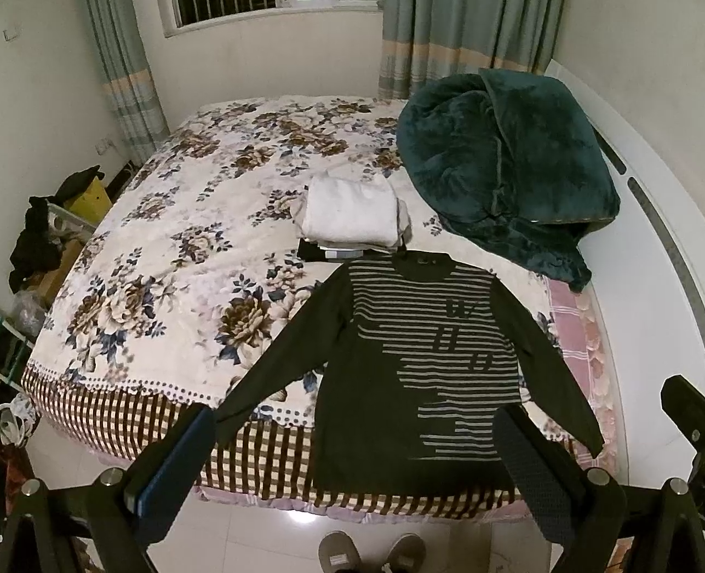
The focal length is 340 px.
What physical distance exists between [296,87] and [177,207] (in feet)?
3.793

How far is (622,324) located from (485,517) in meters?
0.673

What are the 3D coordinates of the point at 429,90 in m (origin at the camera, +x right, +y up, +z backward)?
(0.285, 0.740, -1.080)

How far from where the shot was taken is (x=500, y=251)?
97.1 cm

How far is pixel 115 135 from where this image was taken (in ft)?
5.967

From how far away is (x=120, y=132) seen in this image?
1.852 metres

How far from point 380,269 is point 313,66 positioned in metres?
1.466

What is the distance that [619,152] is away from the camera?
2.697 ft

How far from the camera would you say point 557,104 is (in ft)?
2.960

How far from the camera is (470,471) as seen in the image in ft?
1.849

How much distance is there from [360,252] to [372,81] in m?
1.310

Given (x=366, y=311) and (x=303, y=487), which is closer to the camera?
(x=303, y=487)

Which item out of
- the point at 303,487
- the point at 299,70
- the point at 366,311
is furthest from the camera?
the point at 299,70

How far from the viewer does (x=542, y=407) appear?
0.649 metres

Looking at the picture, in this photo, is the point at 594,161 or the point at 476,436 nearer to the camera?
the point at 476,436

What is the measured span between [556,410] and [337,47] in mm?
1931

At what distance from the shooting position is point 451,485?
546mm

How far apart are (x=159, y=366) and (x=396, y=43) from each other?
1.758 m

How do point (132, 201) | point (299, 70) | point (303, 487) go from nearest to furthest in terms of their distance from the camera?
1. point (303, 487)
2. point (132, 201)
3. point (299, 70)

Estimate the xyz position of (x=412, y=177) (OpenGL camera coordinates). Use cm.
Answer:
(20.8, 38.0, -110.9)

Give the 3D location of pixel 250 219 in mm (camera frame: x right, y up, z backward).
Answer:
(-327, 217, -1029)

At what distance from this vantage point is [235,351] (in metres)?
0.762
